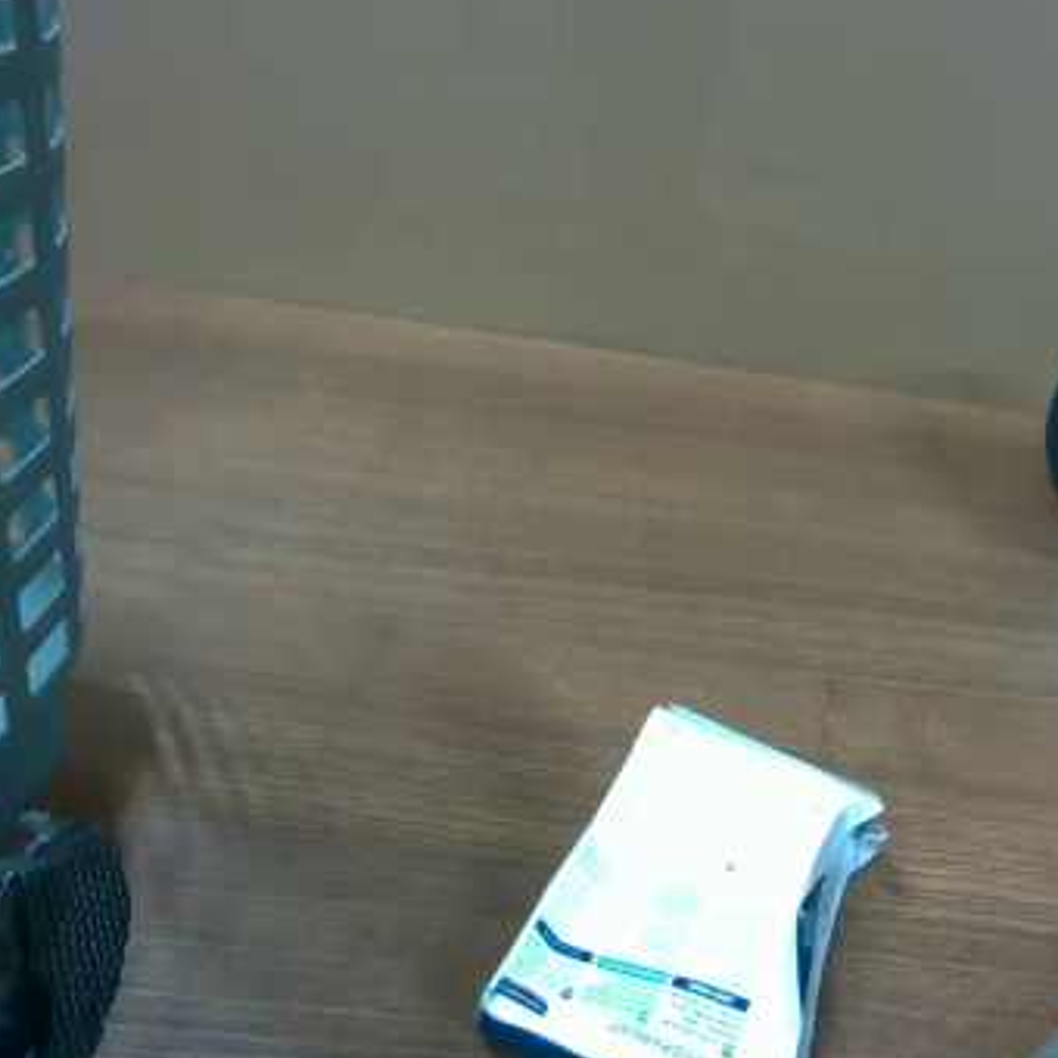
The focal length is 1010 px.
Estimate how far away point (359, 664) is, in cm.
36.4
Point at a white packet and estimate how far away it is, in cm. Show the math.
Position in the image: (664, 963)
Endpoints: (565, 865), (821, 980)
Size in the image = sqrt((821 - 565)^2 + (980 - 865)^2) = 281 px
Real size ≈ 7.3 cm
Distance = focal length * real size / size in the image = 1010 * 7.3 / 281 = 26.2 cm
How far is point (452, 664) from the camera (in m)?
0.37
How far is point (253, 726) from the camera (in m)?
0.33
